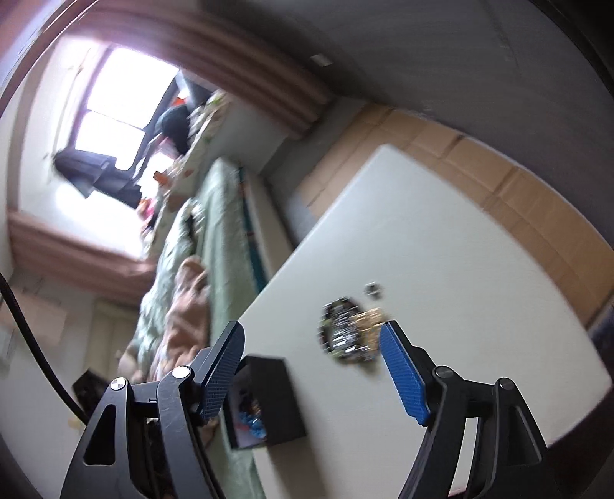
Range to the box at 276,384?
Answer: 0.27 m
Tell me how far into the scene the spot at pixel 281,142 sits, measured from the camera.
Answer: 1.55 m
What's the as-the-crow-flies distance from the box at 276,384 to the spot at pixel 308,124?
Answer: 1.55 m
Which object lies further away from the lens, the spot at pixel 308,124 or the spot at pixel 305,364?
Answer: the spot at pixel 308,124
is the spot at pixel 184,331 closer than 0.2 m to the camera
Yes or no?
Answer: no
Say how much deeper the spot at pixel 132,133 sits than the spot at pixel 213,123.
Answer: 0.41 m
Is the spot at pixel 268,112 more than 2 m from where the picture was taken? Yes or no?
Answer: no
